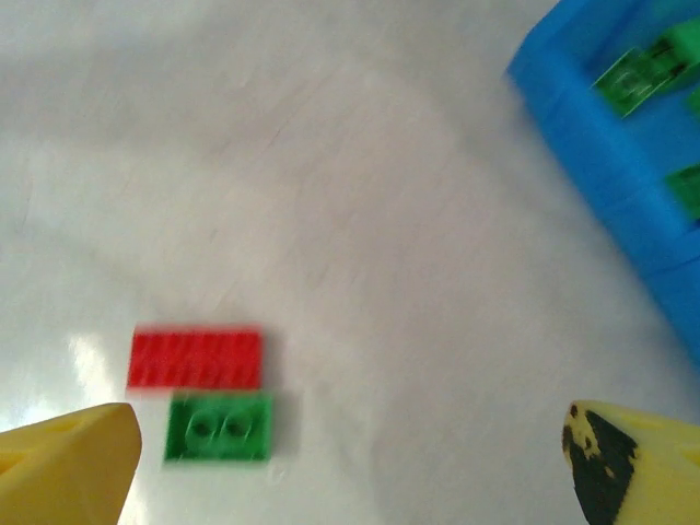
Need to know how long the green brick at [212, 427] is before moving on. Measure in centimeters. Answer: Looks like 4.8 cm.
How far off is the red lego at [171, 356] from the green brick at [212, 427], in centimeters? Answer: I'd say 4.0 cm.
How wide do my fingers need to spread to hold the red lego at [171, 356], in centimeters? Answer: 3.0 cm wide.
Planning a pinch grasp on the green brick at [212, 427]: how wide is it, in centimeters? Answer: Best guess: 3.0 cm.
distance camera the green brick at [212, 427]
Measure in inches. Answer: The camera is 8.0 in from the green brick at [212, 427].
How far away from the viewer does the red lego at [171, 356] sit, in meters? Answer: Around 0.212 m.
